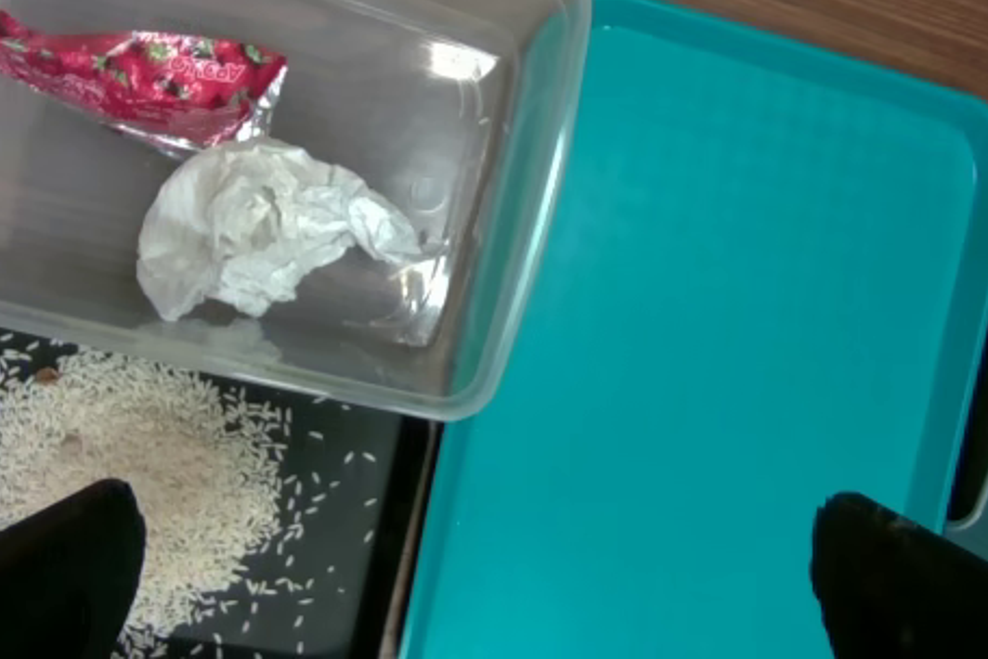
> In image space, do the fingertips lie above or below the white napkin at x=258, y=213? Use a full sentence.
In the image, the fingertips are below the white napkin at x=258, y=213.
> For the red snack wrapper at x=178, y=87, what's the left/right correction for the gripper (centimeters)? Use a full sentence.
I need to move sideways to line up with the red snack wrapper at x=178, y=87, and the move is 14 centimetres to the left.
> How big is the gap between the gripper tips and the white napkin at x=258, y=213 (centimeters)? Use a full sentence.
The distance from the fingertips to the white napkin at x=258, y=213 is 26 centimetres.
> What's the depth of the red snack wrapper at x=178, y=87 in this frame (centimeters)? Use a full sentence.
The red snack wrapper at x=178, y=87 has a depth from the camera of 33 centimetres.
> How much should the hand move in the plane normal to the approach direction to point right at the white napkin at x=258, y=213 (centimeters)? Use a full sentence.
In the gripper's own frame, pointing the fingers straight at the white napkin at x=258, y=213 calls for a shift of 10 centimetres to the left and 5 centimetres down.
